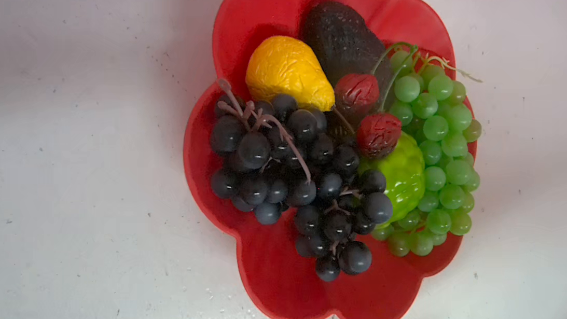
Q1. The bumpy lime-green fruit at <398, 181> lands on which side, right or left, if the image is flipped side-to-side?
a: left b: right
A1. a

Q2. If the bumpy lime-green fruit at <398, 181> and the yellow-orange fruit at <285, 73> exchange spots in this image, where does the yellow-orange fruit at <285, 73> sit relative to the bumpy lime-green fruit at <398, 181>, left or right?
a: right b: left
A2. a

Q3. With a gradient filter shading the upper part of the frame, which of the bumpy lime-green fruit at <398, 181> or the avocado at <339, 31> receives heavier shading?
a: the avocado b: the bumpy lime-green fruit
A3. a

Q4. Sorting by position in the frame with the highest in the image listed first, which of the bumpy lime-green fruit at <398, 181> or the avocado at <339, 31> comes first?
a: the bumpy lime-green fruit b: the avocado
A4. b

